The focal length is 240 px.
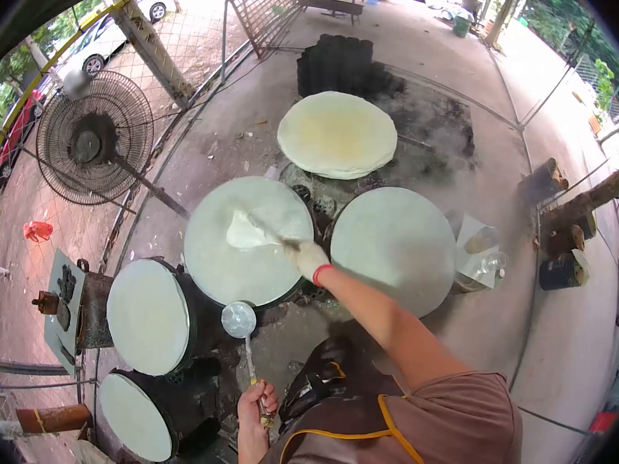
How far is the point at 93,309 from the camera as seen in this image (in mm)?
595

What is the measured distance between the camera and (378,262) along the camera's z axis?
62.6cm

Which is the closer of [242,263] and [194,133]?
[242,263]

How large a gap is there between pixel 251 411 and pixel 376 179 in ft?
5.425

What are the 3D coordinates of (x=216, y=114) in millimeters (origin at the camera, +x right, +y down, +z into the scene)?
(-908, -1167, 2006)

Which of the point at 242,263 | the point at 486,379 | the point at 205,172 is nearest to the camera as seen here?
the point at 486,379

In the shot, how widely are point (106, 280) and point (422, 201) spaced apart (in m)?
1.326

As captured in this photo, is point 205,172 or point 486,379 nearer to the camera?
point 486,379

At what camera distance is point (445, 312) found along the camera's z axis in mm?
1278

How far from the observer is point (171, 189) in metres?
1.755

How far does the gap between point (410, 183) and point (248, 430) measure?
5.795ft

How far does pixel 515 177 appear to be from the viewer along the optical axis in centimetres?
164.2

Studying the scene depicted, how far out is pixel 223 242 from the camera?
64.7 cm

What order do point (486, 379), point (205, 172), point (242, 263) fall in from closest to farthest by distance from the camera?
1. point (486, 379)
2. point (242, 263)
3. point (205, 172)

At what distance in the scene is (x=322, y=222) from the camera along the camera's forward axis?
3.385 feet

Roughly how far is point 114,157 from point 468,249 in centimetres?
154.7

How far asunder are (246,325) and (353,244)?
36.4cm

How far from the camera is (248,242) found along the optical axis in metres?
0.639

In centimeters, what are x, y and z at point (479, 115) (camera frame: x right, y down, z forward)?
(192.7, -131.8, 192.1)

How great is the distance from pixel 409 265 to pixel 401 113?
1621mm

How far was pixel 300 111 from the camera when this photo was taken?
0.780 metres

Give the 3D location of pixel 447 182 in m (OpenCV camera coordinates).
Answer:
(1.068, -0.386, 1.586)
